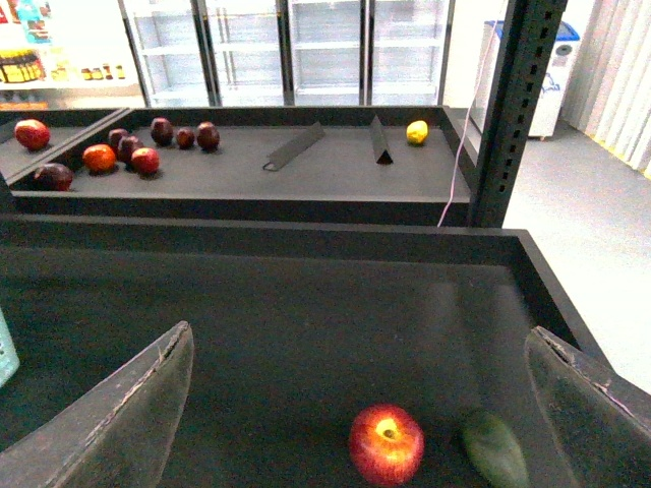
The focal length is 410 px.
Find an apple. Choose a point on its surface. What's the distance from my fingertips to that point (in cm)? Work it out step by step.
Where the fingertips would meet: pixel (357, 339), depth: about 10.0 cm
Apple: pixel (386, 445), depth: about 41.8 cm
Ahead = object depth - fingertip depth = 41.8 - 10.0 = 31.8 cm
Right of the fingertips: about 5.5 cm
Down from the fingertips: about 18.2 cm
Straight-line distance = sqrt(ahead^2 + right^2 + down^2) = sqrt(31.8^2 + 5.5^2 + 18.2^2) = 37.1 cm
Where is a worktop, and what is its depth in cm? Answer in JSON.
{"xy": [305, 337], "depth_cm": 63.7}
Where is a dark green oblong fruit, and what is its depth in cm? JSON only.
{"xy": [492, 447], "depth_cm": 43.2}
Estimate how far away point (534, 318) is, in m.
0.66
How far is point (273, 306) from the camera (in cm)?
69.8
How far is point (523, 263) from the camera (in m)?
0.71
